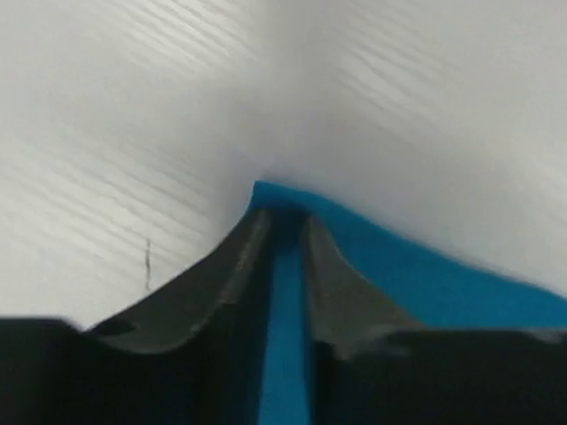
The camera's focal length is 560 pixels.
does the tool need to go right to center on the teal fabric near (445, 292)
(Y/N)
Y
What's the camera depth reading for the teal fabric in mm? Digits only.
164
